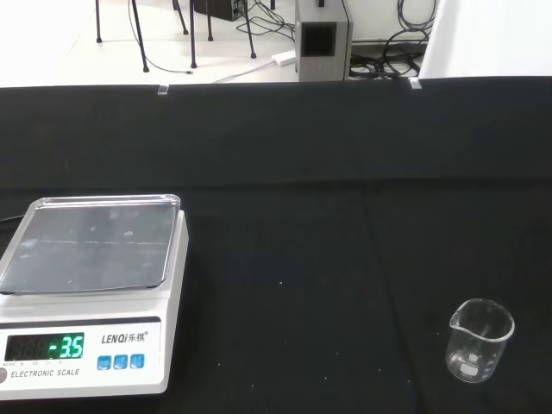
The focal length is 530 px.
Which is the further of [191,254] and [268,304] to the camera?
[191,254]

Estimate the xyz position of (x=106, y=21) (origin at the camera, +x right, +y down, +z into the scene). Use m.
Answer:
(-0.895, -0.975, 2.770)

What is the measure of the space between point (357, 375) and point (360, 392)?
0.064 ft

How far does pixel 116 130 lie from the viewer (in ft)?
3.007

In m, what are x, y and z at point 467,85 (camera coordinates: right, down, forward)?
(0.372, -0.241, 1.047)

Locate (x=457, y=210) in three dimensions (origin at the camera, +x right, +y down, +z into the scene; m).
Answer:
(0.257, 0.003, 0.760)

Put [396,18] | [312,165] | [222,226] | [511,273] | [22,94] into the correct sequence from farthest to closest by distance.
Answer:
[396,18] > [22,94] > [312,165] > [222,226] > [511,273]

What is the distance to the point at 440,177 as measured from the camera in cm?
82.0

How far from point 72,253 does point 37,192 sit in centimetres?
24.6

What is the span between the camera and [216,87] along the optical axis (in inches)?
40.90

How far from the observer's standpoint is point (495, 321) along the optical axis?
53.7cm

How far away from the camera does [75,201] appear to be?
0.656 meters

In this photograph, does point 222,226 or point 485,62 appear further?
point 485,62

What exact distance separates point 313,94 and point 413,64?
57.95 inches

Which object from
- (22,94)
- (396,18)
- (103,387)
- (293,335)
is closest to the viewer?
(103,387)

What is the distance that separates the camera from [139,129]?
92.0 centimetres

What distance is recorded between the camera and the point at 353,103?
0.994 metres

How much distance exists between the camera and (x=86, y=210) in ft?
2.106

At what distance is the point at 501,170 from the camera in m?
0.833

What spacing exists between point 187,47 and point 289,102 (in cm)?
170.1

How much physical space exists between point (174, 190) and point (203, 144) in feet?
0.418

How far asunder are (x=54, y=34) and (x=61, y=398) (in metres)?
2.509

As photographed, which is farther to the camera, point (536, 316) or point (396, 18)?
point (396, 18)
